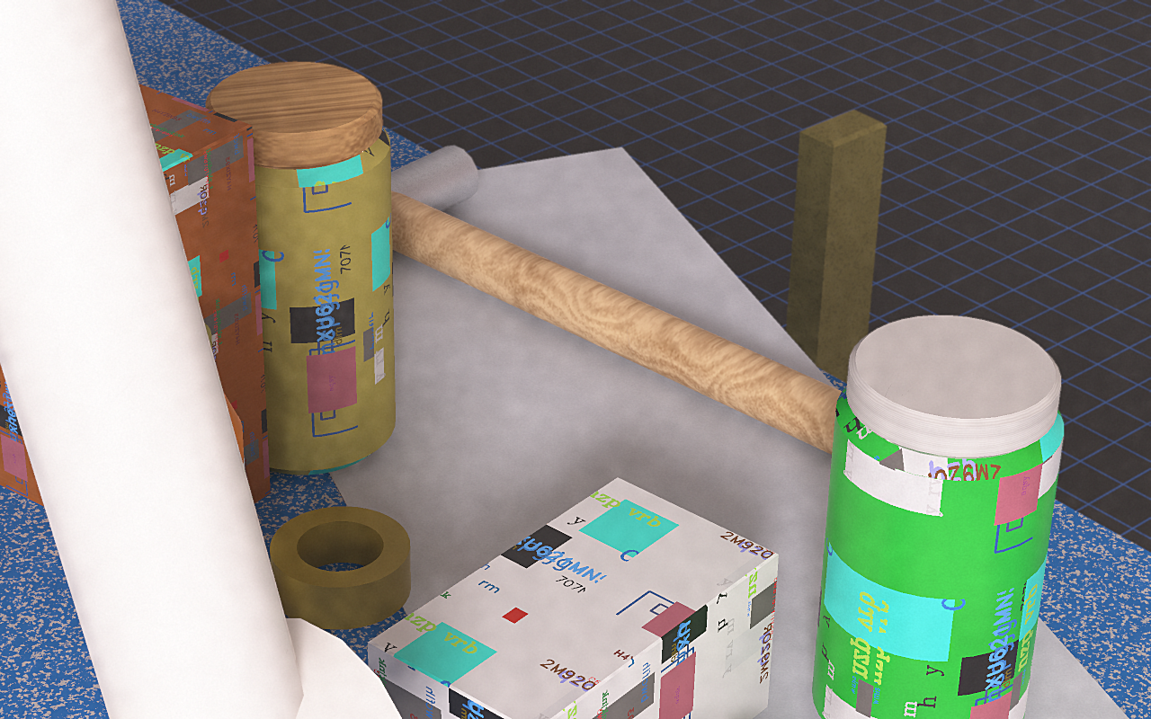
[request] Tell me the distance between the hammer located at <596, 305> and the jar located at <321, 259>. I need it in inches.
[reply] About 6.6 inches
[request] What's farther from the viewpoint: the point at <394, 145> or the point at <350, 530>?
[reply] The point at <394, 145>
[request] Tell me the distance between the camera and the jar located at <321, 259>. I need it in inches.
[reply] About 38.6 inches
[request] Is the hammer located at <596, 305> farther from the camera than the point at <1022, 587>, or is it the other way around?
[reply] The hammer located at <596, 305>
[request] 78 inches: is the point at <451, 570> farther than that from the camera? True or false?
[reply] False
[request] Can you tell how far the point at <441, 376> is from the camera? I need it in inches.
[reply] About 43.3 inches
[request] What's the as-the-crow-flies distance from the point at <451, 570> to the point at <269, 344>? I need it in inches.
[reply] About 4.4 inches
